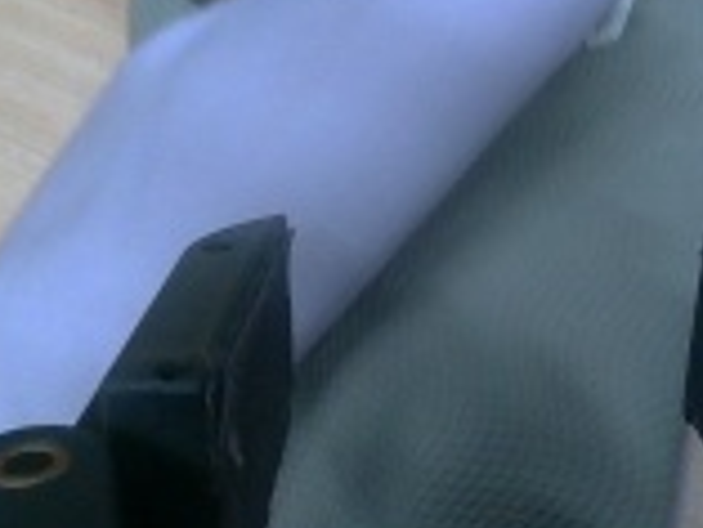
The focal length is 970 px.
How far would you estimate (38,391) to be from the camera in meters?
0.10

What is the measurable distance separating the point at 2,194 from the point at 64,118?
0.02m

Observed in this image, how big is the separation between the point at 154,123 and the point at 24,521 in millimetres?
68

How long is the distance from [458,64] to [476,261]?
0.03m

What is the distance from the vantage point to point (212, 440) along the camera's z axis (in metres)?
0.07

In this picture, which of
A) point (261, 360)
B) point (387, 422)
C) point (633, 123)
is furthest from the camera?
point (633, 123)

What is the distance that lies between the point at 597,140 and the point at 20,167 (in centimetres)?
9.9

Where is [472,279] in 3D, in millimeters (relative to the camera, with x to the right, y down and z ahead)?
(17, 2, 133)

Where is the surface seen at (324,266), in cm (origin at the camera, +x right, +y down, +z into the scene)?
(-0.3, 0.0, 11.3)

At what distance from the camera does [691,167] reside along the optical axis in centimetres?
13.8

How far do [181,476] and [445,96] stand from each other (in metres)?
0.07

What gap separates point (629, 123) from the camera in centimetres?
14.4

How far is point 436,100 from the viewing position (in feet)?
0.41

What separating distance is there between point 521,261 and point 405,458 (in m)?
0.03

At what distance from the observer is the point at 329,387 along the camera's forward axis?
0.385 ft

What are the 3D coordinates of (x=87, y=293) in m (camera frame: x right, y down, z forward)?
(-0.029, 0.003, 0.109)

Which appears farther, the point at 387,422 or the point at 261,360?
the point at 387,422

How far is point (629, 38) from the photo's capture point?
0.495 ft

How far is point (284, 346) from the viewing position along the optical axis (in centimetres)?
9.1

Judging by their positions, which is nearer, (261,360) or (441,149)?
(261,360)

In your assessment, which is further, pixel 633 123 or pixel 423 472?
pixel 633 123

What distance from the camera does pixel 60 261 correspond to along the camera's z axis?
11.3 centimetres

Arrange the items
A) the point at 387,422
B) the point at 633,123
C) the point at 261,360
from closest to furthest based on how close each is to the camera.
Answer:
the point at 261,360, the point at 387,422, the point at 633,123
